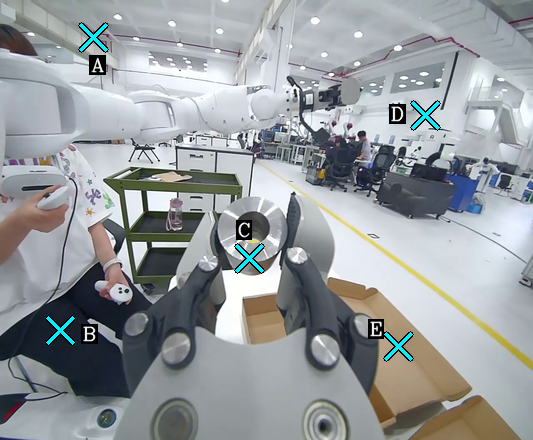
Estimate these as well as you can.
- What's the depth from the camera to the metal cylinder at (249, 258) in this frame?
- 101 mm
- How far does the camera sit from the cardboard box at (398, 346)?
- 488 mm
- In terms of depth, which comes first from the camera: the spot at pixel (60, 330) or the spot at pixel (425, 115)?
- the spot at pixel (60, 330)
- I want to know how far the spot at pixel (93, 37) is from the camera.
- 5239 mm
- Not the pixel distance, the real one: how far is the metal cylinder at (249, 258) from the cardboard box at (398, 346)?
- 627 mm
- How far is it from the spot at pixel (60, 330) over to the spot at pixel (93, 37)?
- 8328 mm
